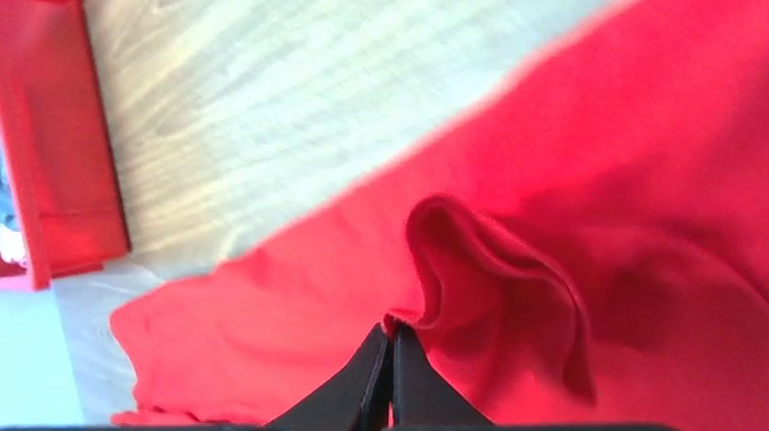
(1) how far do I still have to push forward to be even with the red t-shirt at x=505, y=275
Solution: 0.026 m or so.
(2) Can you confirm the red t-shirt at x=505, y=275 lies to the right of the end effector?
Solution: yes
